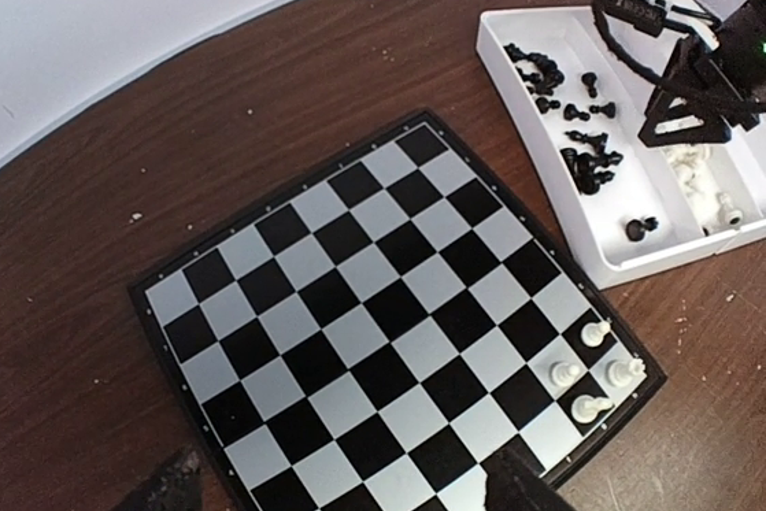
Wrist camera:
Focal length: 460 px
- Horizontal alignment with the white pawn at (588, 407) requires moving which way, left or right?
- Right
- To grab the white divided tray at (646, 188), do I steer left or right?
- Right
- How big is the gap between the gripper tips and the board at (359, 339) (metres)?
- 0.199 m
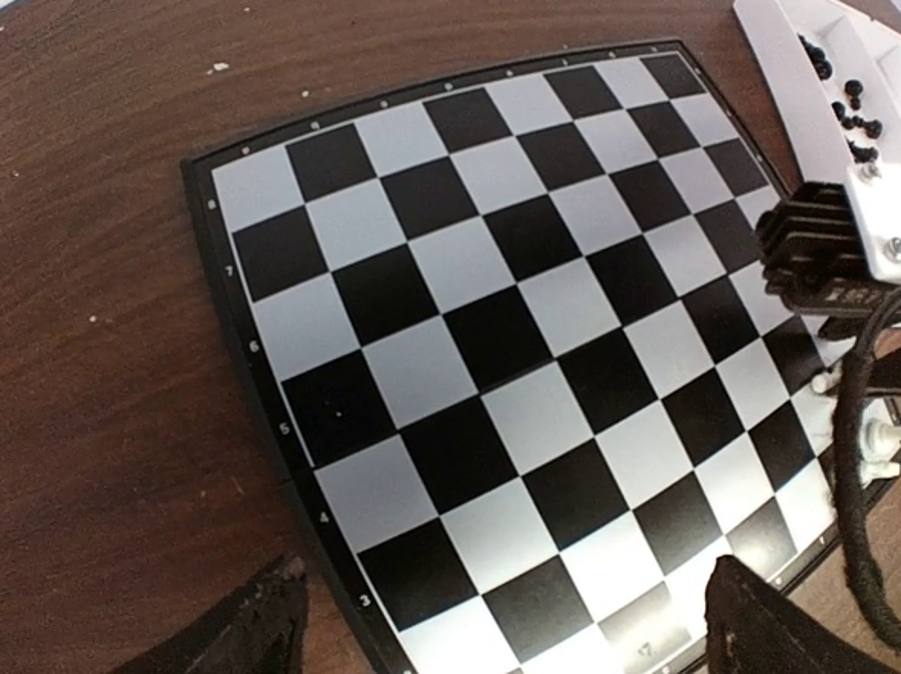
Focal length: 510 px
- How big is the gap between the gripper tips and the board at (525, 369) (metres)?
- 0.101 m
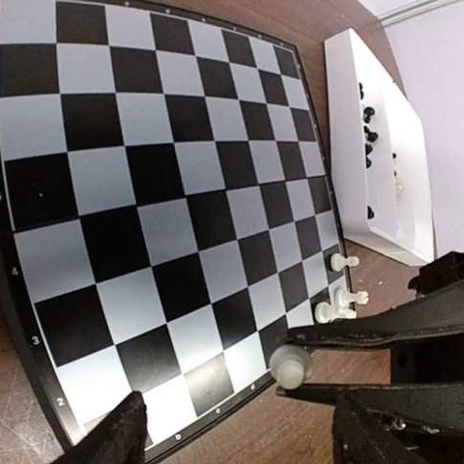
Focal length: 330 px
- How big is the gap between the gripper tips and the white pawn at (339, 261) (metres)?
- 0.213 m
